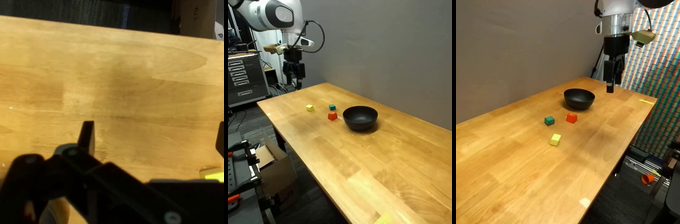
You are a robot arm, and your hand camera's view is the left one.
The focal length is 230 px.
Prompt: Say the depth of the point at (101, 103).
Response: 39 centimeters

Prompt: What distance is the point at (0, 17) from the camera at?
Response: 38 centimeters

Prompt: I need to know which is nearer the camera, the point at (169, 100) or the point at (105, 175).
Response: the point at (105, 175)

Prompt: Check whether the distance from the camera to the point at (191, 142) is below 50 centimeters.
Response: yes

Prompt: Next, the distance between the point at (105, 175) and the point at (37, 116).
Response: 33 centimeters

Prompt: the depth at the point at (45, 145)?
Response: 40 centimeters

